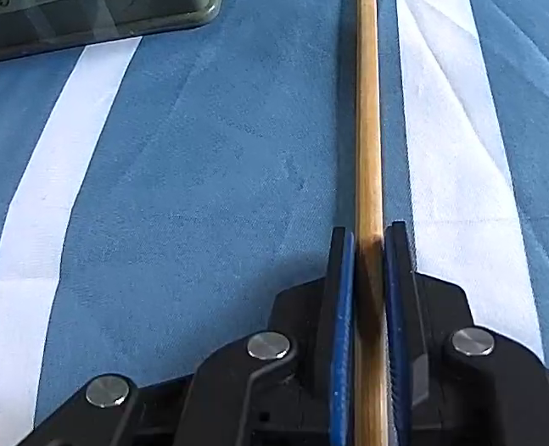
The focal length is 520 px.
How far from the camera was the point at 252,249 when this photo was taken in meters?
0.143

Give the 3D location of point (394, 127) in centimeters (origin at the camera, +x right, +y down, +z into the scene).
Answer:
(3.6, -2.8, 15.3)

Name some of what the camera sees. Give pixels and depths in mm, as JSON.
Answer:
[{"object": "darker chopstick", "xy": [365, 69], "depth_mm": 160}]

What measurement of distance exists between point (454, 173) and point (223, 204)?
0.066 m

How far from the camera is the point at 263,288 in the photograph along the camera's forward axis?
137 mm

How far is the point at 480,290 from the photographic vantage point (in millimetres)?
123

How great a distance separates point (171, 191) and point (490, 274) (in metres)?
0.095

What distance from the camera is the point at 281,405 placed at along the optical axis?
79mm

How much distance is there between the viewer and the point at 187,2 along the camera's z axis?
0.190 m

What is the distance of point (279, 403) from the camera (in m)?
0.080

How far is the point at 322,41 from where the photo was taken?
0.177 metres

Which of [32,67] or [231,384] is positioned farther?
[32,67]

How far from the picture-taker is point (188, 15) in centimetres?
19.5

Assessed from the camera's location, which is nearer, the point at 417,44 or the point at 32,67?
the point at 417,44

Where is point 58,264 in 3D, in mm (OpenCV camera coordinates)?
(-68, 15, 155)

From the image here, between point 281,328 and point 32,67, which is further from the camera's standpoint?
point 32,67

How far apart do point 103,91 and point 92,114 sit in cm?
1.2

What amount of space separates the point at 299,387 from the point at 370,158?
0.257ft
